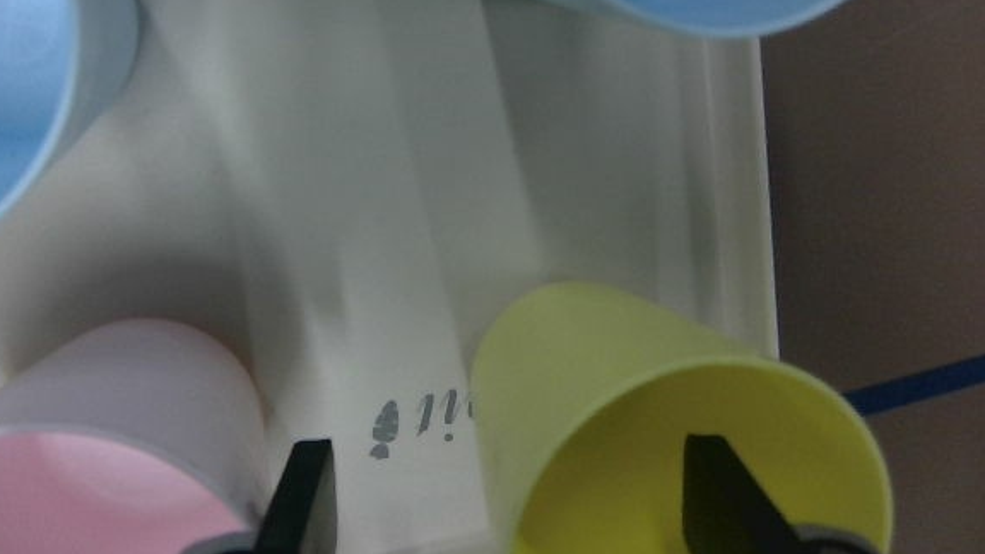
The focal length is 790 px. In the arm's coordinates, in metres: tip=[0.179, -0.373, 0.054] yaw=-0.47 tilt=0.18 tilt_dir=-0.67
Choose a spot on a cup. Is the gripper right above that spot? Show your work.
Cup: pixel (595, 382)
Going straight down, the gripper lands at: (507, 471)
Offset right in the picture ≈ 0.014 m
Offset up in the picture ≈ 0.023 m
Picture right, in the arm's axes = (cos(yaw), sin(yaw)) = (cos(-0.47), sin(-0.47)) = (0.892, -0.453)
Picture up, in the arm's axes = (-sin(yaw), cos(yaw)) = (0.453, 0.892)
Move = offset right · picture right + offset up · picture up = 0.014 · (0.892, -0.453) + 0.023 · (0.453, 0.892) = (0.023, 0.014) m
New position = tip + move = (0.179, -0.373) + (0.023, 0.014) = (0.202, -0.359) m
Distance to move = √(0.023² + 0.014²) = 0.027 m
Lined up (within 0.02 m)? 0.027 ≥ 0.02, so no
